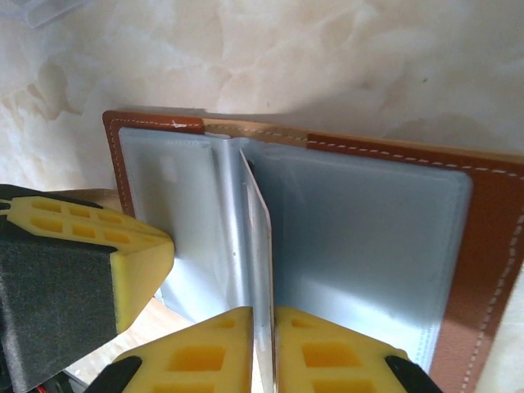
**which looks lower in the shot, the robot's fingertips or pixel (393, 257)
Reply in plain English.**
In the shot, the robot's fingertips appear lower than pixel (393, 257).

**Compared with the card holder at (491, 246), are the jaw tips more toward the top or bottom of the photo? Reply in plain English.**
The jaw tips are nearer the bottom of the photo than the card holder at (491, 246).

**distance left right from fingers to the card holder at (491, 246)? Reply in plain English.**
Close to 6.0 cm to the right.

